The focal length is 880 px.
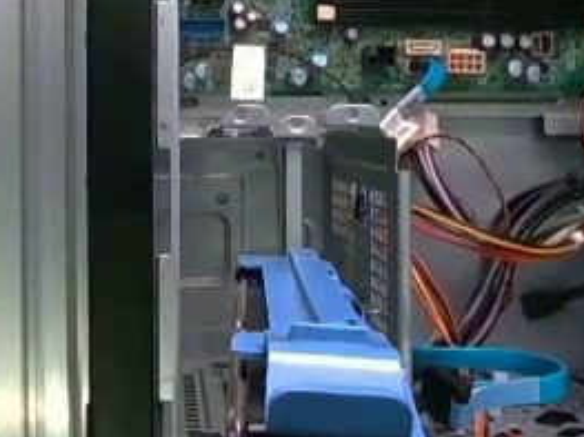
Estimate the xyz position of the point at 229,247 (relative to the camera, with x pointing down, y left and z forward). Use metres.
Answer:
(0.013, 0.031, 0.432)

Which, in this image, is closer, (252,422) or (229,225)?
(252,422)

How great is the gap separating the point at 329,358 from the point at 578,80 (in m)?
0.352

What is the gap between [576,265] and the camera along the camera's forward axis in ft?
1.497

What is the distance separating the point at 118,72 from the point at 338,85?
18.2cm

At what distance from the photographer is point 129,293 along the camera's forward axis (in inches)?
10.19

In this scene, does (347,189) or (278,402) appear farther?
(347,189)

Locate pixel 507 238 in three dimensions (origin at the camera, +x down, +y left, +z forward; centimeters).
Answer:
(0.8, -9.1, 37.8)

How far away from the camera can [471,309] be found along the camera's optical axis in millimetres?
385

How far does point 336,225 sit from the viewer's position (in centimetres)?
39.7

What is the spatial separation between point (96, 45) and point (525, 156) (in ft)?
0.864

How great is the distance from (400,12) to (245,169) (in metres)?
0.106

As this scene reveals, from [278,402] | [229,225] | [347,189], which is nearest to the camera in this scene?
[278,402]

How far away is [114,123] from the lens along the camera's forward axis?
0.831ft

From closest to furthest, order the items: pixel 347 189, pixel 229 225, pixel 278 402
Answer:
1. pixel 278 402
2. pixel 347 189
3. pixel 229 225

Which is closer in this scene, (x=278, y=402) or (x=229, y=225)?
(x=278, y=402)

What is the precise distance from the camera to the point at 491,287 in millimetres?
390

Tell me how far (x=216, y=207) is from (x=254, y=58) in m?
0.097

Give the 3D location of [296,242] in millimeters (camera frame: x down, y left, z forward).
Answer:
(11, -2, 430)

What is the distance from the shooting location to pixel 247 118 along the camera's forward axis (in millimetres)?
272

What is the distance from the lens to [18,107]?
1.373 feet

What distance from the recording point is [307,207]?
43.1 centimetres

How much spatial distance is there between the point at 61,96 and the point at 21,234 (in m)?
0.070
